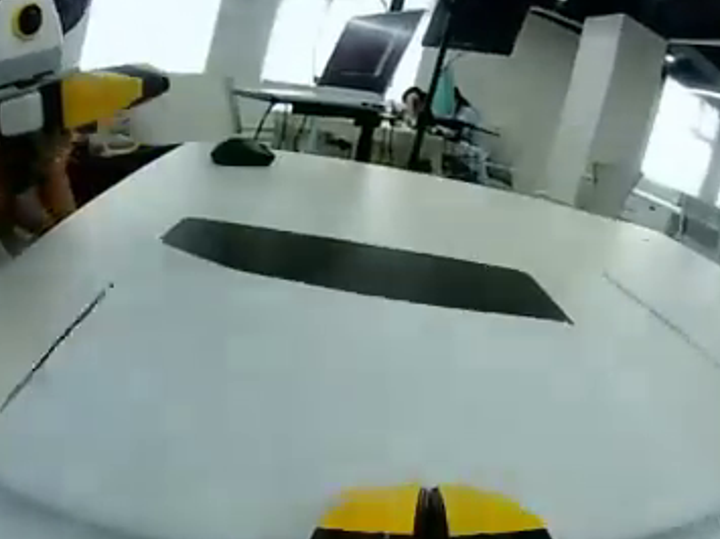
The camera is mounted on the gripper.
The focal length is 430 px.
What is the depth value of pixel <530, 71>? 427.7 cm.
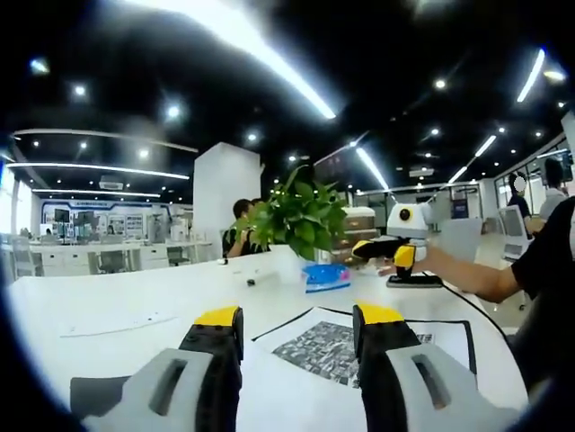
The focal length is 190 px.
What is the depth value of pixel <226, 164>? 325.3 cm.
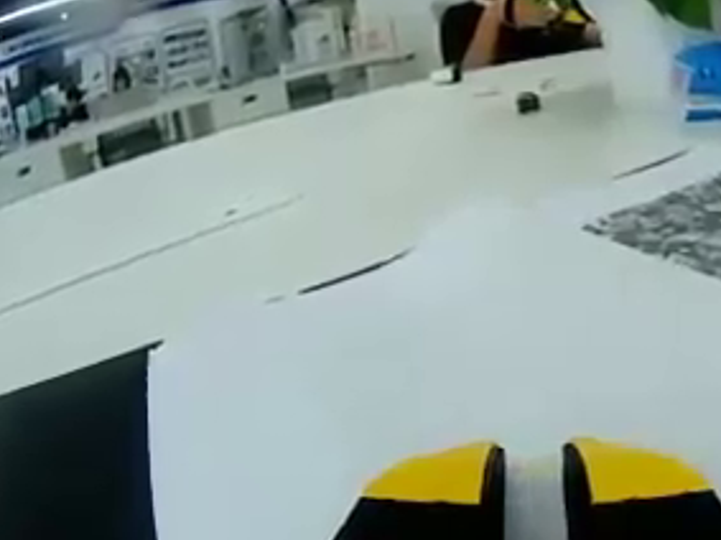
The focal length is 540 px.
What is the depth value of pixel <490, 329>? 18.4 cm.
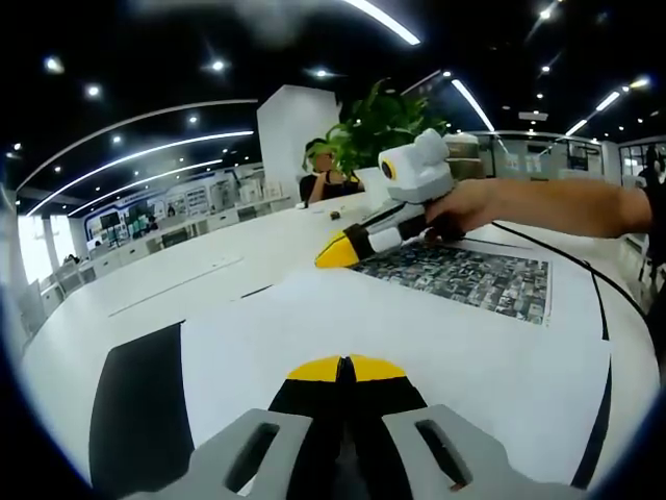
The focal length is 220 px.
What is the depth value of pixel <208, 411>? 8.5 cm.
